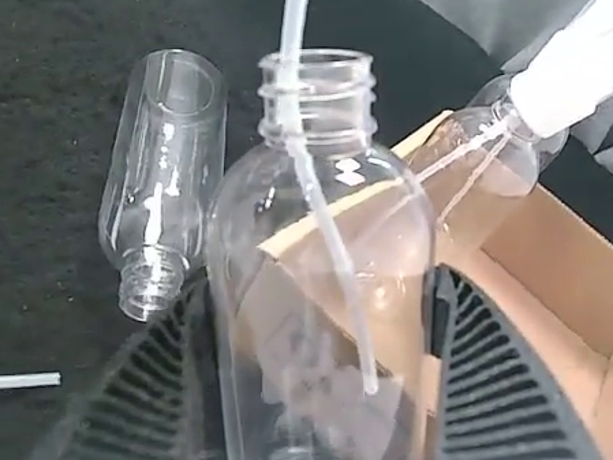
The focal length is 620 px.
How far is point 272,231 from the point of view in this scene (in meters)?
0.117

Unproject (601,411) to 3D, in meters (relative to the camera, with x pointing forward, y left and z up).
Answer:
(0.273, -0.131, -0.081)

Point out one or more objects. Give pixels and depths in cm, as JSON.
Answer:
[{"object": "uncapped bottle", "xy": [159, 214], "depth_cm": 20.8}]

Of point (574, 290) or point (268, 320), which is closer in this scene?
point (268, 320)

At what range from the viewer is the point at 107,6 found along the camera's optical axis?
0.318 metres

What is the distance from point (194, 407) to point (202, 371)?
0.033 feet

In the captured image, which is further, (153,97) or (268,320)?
(153,97)

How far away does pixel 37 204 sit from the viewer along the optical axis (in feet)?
0.755

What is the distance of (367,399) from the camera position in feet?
0.401

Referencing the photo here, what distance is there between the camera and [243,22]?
0.363m

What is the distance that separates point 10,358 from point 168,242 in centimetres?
5.7

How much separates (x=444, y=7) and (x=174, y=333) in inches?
16.52

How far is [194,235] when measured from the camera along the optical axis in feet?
0.693

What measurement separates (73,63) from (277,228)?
8.19 inches

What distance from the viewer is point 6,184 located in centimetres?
23.0

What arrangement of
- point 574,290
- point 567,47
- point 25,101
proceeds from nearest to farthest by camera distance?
point 567,47 < point 25,101 < point 574,290

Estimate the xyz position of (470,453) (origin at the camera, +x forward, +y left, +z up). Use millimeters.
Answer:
(90, -24, -32)

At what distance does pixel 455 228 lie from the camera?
0.768 ft
